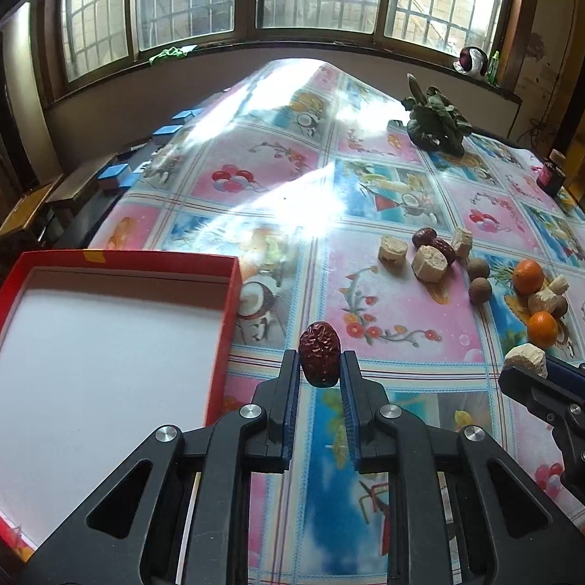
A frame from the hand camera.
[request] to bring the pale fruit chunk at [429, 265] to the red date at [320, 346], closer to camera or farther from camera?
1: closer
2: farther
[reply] 1
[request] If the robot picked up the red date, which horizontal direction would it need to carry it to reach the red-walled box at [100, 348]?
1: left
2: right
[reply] 1
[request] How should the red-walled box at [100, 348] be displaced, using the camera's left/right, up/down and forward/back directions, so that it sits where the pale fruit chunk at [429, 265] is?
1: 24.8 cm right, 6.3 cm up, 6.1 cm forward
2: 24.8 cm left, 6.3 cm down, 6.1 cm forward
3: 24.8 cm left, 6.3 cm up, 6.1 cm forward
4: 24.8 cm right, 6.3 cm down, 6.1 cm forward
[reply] 1
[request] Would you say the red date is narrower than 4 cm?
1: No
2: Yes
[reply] 2
